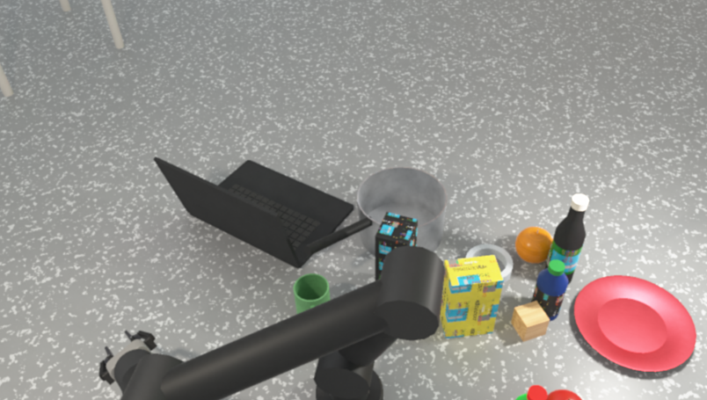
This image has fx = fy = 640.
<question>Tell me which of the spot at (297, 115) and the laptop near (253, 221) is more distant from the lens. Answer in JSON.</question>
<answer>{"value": "spot at (297, 115)"}</answer>
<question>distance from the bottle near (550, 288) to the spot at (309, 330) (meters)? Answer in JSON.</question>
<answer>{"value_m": 0.55}</answer>
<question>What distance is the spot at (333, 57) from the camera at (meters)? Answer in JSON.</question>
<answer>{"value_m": 2.07}</answer>
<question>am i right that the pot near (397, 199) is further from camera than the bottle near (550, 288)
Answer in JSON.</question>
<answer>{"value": true}</answer>
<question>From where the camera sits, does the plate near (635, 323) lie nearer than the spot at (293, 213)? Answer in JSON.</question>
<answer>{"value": true}</answer>
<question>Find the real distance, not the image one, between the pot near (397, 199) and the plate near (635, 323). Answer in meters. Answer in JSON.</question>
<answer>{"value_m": 0.59}</answer>
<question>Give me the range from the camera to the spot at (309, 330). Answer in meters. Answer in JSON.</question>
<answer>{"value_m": 0.93}</answer>
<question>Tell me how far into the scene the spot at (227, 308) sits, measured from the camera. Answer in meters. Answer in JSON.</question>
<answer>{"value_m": 1.37}</answer>
